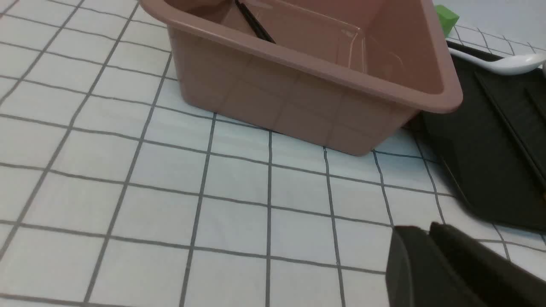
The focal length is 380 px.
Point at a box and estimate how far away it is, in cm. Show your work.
Pixel: (299, 98)
Endpoints: (177, 78), (457, 78)
Span in pixels = 457 - 177 = 280 px
Real span ~ 20.4 cm
Distance = focal length * real span / span in pixels = 380 * 20.4 / 280 = 27.7 cm
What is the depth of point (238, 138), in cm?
30.4
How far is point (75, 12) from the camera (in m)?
0.360
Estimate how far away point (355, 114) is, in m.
0.279
